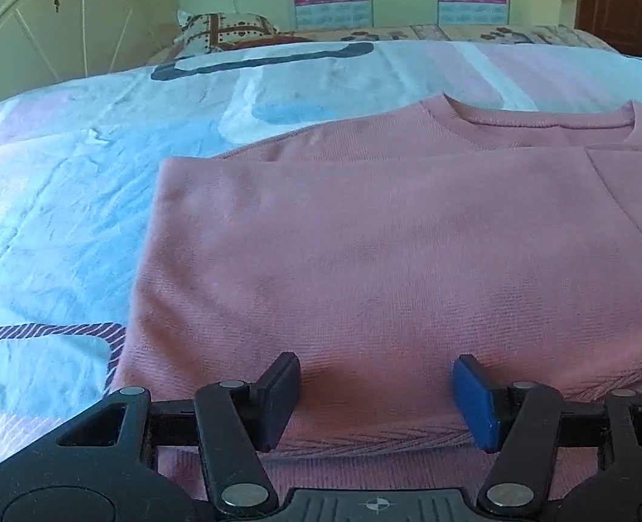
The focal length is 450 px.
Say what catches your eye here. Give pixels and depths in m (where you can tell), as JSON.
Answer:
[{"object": "sheet", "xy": [16, 213], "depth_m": 0.278}, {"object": "pink sweater", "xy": [378, 225], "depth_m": 0.220}, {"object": "cream headboard", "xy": [16, 19]}, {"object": "patterned pillow", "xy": [221, 31], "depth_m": 1.397}]

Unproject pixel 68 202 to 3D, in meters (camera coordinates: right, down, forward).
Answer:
(-0.177, -0.039, 0.278)

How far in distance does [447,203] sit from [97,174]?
0.809ft

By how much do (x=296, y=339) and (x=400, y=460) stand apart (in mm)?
62

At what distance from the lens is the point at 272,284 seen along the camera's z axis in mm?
197

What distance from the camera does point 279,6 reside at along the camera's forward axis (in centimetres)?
208.6

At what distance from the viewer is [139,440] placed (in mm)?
77

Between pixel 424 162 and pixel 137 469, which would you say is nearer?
pixel 137 469

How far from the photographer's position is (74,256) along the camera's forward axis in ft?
0.774

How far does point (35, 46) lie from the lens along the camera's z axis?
91.2cm

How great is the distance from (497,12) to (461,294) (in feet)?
8.223

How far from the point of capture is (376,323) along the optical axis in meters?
0.175

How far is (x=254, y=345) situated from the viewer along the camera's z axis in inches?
6.78

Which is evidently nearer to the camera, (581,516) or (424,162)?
(581,516)

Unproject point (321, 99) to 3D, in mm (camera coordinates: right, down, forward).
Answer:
(-1, -132, 356)

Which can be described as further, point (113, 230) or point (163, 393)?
point (113, 230)

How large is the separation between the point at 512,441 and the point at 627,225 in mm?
178

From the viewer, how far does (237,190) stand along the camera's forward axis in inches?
10.04
